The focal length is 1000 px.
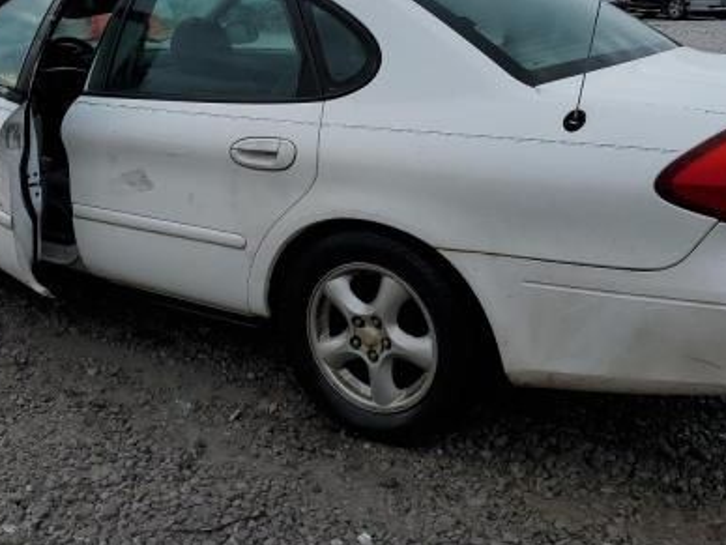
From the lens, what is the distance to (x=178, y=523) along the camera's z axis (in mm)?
2862

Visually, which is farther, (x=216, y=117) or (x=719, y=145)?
(x=216, y=117)

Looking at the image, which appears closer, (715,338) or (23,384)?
(715,338)

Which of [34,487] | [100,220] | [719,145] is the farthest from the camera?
[100,220]

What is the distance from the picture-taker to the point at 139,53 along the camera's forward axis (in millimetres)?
3542

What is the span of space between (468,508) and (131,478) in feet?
3.34

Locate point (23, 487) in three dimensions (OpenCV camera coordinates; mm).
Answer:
(-1018, 643, 3025)

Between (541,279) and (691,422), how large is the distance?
3.34ft

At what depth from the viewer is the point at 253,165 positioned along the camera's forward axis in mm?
3141

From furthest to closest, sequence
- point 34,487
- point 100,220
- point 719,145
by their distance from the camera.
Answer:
point 100,220 → point 34,487 → point 719,145

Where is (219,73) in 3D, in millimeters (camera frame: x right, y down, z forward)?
(-483, -668, 3337)

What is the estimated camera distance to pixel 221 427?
341cm

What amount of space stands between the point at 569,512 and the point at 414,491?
446mm

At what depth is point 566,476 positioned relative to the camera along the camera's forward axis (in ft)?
10.2

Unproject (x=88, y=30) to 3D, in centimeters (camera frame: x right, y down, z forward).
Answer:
(-107, -94, 384)

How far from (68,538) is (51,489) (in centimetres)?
27

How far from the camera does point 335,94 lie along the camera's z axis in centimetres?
304

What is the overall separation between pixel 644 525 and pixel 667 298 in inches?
27.2

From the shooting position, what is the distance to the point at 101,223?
11.8ft

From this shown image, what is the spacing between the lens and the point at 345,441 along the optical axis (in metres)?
3.31

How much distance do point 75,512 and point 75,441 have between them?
17.4 inches

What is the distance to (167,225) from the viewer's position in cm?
341

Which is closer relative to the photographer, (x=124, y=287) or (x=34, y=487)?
(x=34, y=487)
